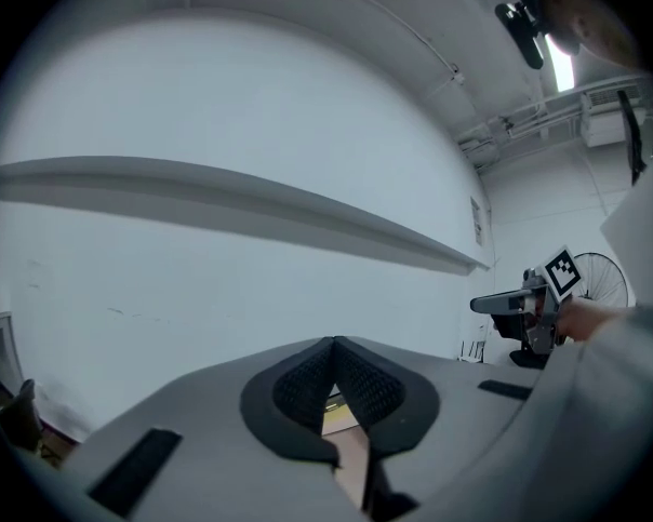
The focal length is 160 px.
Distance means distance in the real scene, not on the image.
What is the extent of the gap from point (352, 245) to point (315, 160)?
16.47 inches

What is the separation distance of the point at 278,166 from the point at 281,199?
0.454 ft

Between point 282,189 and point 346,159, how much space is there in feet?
0.98

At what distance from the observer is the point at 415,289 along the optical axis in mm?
996

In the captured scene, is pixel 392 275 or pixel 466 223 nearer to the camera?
pixel 392 275

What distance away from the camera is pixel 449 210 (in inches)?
40.27

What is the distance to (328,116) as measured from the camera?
572 millimetres

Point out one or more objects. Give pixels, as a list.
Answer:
- folder (351, 458)

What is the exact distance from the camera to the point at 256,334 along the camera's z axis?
56.7cm

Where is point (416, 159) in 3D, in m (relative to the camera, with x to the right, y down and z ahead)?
(0.579, -0.658, 0.863)

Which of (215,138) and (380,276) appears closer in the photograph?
(215,138)

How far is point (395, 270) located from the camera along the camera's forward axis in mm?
909

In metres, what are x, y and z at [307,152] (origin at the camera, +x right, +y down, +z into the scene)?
(-0.071, -0.390, 0.522)

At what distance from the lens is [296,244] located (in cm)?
65.7

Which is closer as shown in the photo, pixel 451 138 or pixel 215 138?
pixel 215 138

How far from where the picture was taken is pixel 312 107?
54.0 cm

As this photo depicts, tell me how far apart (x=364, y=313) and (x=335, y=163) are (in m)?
0.70

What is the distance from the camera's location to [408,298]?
956 mm
